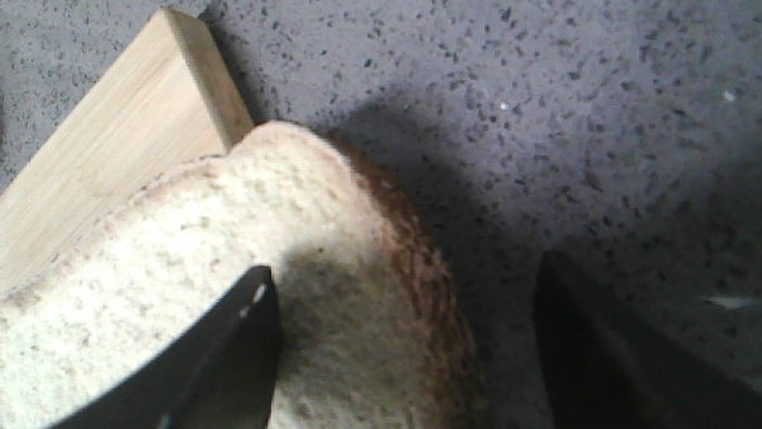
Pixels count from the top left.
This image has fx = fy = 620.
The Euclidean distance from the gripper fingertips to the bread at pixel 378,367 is 1.3 cm.
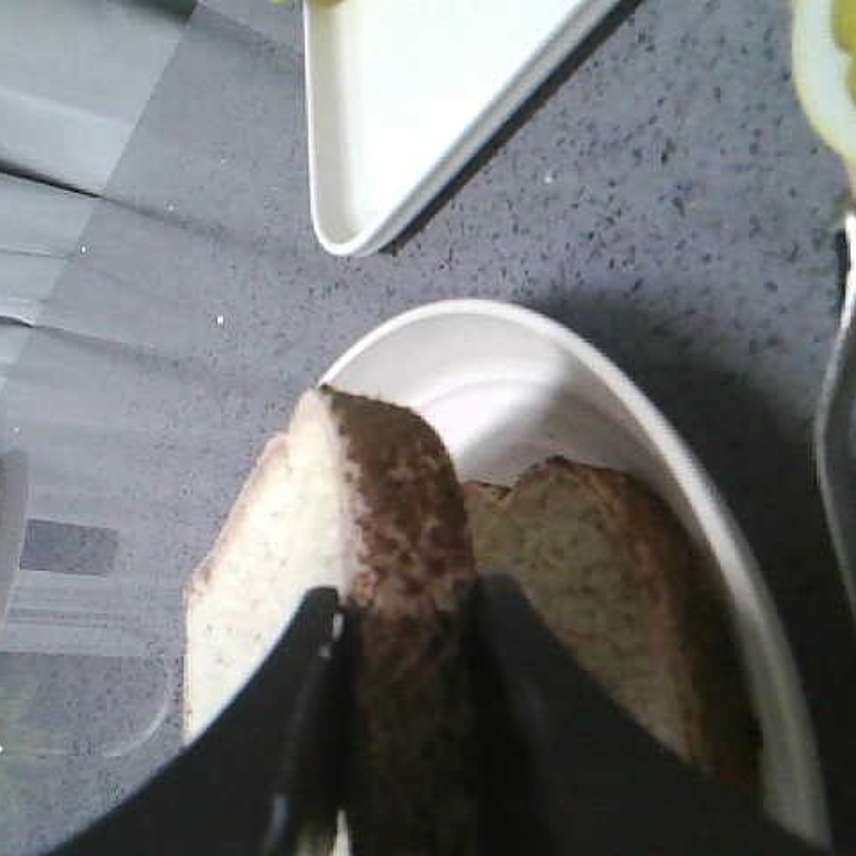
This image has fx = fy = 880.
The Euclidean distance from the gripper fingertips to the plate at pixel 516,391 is 8.6 cm.
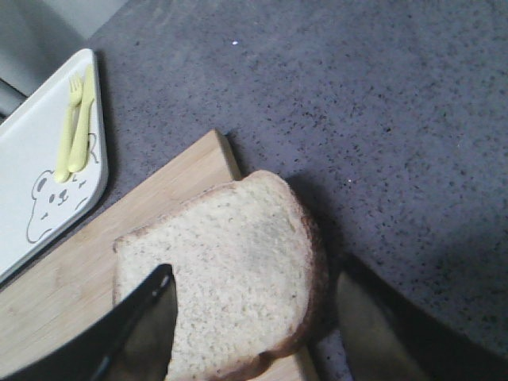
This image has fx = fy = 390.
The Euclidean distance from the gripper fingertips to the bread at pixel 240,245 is 9.7 cm.
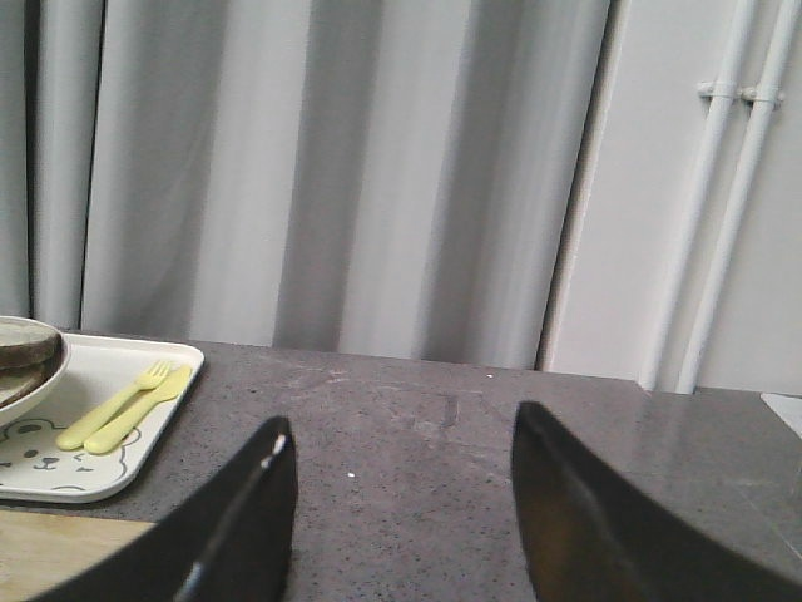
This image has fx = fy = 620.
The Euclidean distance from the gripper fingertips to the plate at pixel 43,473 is 44.3 cm.
